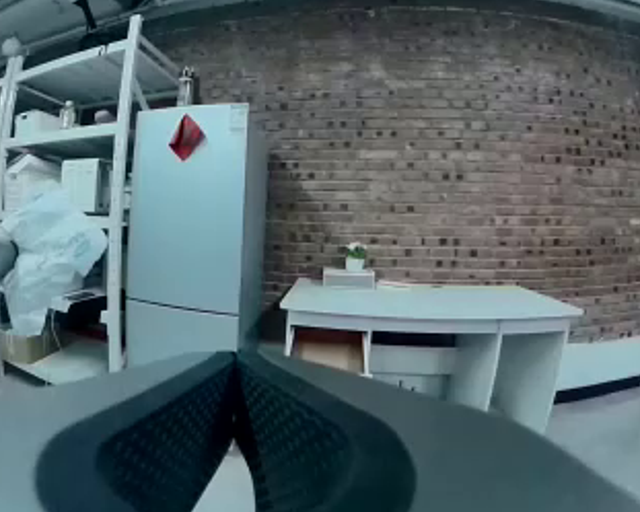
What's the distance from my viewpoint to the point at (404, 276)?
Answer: 1.73 meters
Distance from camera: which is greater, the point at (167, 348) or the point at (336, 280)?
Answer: The point at (336, 280)
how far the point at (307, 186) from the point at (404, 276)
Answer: 0.72 meters
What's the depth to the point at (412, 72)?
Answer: 1.61 meters
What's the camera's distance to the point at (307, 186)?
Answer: 1.70 meters
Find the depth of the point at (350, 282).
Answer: 1.52 meters
